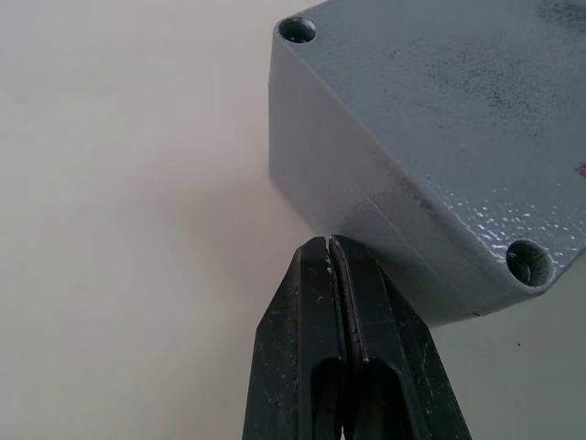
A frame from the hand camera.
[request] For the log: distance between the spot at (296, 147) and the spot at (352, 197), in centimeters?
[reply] 2.1 centimetres
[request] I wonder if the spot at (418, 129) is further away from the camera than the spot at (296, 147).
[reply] no
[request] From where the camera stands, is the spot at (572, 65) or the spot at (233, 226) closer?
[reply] the spot at (572, 65)
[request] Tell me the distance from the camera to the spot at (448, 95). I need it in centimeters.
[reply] 7.3 centimetres
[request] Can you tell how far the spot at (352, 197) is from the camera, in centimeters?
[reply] 8.0 centimetres
